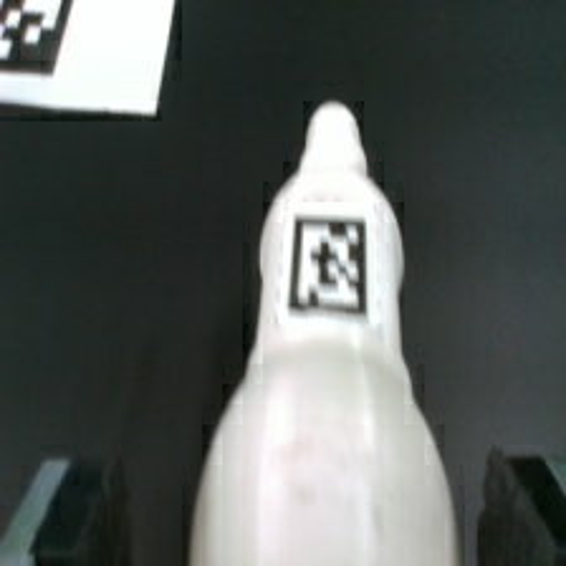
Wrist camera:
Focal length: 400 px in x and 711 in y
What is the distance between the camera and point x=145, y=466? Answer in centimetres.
13.1 centimetres
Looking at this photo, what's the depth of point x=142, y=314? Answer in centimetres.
14.9 centimetres
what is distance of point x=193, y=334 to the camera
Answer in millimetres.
146 millimetres
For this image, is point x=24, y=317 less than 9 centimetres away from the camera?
no
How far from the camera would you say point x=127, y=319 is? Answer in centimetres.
14.8 centimetres
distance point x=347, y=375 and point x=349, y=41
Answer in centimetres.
13.7 centimetres
